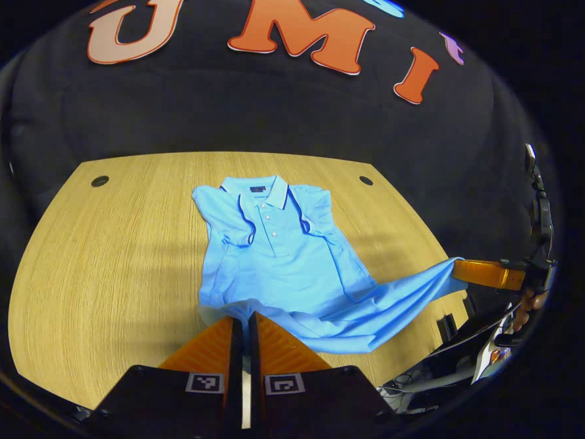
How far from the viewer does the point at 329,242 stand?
450mm

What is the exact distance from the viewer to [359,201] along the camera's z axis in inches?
24.47

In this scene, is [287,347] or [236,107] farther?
[236,107]

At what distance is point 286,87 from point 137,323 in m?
0.698

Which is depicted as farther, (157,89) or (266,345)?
(157,89)

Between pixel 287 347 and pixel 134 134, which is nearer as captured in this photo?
pixel 287 347

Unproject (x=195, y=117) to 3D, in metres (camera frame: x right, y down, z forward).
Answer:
(-0.258, -0.341, 0.495)

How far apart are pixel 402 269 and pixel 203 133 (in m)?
0.694

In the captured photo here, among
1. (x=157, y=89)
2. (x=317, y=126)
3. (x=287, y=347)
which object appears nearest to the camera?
(x=287, y=347)

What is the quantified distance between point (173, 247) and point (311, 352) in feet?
1.123

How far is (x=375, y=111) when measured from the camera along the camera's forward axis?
57.7 cm

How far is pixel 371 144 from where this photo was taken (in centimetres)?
76.0

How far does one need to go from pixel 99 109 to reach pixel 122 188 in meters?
0.313

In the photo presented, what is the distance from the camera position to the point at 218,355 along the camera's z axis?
0.257 ft

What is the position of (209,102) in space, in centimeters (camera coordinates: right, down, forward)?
(-20.5, -37.4, 46.7)

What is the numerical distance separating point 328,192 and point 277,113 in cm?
30.5

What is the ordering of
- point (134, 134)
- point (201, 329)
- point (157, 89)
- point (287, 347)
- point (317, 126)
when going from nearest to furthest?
point (287, 347), point (201, 329), point (157, 89), point (134, 134), point (317, 126)

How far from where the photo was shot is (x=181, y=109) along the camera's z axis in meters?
0.454

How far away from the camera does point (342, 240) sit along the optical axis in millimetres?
459

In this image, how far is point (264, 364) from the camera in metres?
0.077

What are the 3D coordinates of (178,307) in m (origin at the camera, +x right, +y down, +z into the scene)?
(-0.170, 0.156, 0.263)

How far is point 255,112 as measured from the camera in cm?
53.9

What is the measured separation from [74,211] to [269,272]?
1.659 ft
